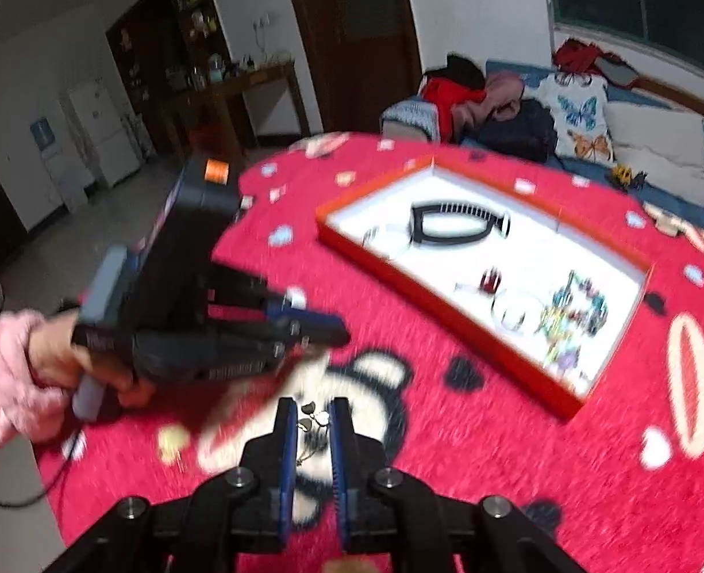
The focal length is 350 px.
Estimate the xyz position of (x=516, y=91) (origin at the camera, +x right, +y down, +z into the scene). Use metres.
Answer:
(0.774, -0.907, 1.315)

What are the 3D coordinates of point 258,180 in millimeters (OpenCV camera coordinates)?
(-152, -179, 556)

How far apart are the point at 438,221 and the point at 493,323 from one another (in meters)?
0.150

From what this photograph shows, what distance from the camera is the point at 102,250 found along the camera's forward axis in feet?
7.150

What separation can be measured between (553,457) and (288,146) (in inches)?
122.60

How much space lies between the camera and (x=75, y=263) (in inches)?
84.04

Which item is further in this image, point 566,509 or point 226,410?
point 226,410

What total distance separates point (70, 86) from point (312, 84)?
11.020 feet

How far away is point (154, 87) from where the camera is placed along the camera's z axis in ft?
11.463

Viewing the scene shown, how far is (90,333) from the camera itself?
0.480ft

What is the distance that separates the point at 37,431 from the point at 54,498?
0.059 meters

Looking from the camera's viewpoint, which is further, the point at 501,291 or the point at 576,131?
the point at 576,131

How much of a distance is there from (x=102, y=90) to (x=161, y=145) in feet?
3.905

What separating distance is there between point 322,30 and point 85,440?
275.2 cm

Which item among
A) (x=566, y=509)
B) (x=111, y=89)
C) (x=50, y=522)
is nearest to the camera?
(x=566, y=509)

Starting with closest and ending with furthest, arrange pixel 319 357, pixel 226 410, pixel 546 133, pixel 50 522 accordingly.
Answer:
pixel 226 410
pixel 319 357
pixel 50 522
pixel 546 133

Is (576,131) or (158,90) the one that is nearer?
(576,131)

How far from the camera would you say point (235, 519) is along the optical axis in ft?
0.192

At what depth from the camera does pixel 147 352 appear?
0.153 metres

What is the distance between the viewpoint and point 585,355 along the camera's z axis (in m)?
0.222

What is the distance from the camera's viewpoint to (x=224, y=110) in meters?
1.990

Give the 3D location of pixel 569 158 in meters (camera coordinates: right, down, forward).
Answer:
(0.977, -0.585, 1.278)

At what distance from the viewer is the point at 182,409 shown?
0.234 metres
